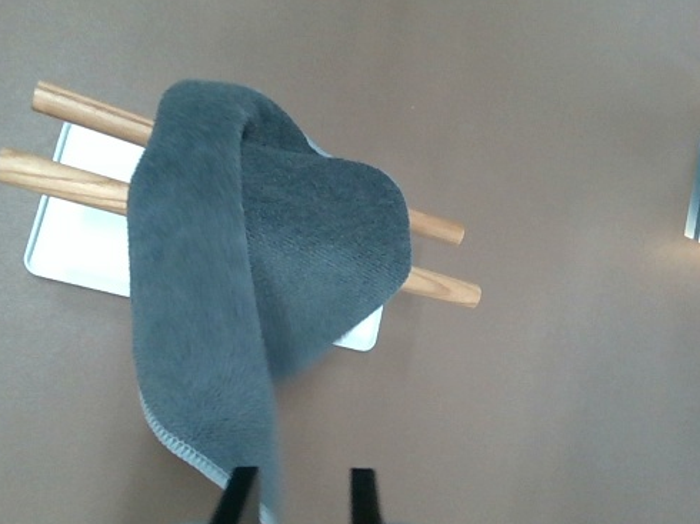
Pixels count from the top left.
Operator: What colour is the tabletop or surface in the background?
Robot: The surface is greyish brown.
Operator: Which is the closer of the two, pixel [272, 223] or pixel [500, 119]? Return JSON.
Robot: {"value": "pixel [272, 223]"}
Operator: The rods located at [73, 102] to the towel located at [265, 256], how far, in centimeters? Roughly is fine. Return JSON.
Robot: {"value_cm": 11}
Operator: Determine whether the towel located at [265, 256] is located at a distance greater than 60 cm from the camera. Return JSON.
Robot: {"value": false}
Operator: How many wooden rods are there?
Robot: There are two wooden rods.
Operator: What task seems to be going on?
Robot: Hanging or removing a cloth on a rack
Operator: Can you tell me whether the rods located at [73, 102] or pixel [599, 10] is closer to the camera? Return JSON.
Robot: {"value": "rods located at [73, 102]"}
